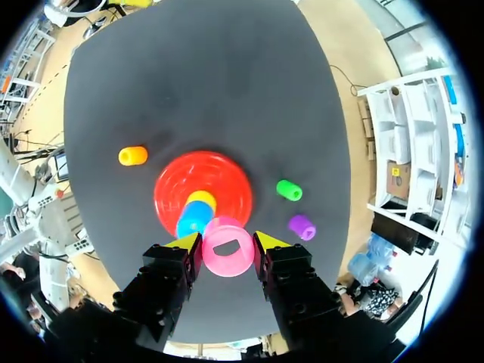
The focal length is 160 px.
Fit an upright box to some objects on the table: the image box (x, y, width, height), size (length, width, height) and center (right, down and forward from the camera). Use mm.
- green plastic cup: [276, 179, 26, 22], [28, 24, 52], [81, 13, 274] mm
- purple plastic cup: [288, 215, 28, 26], [36, 34, 53], [117, 90, 293] mm

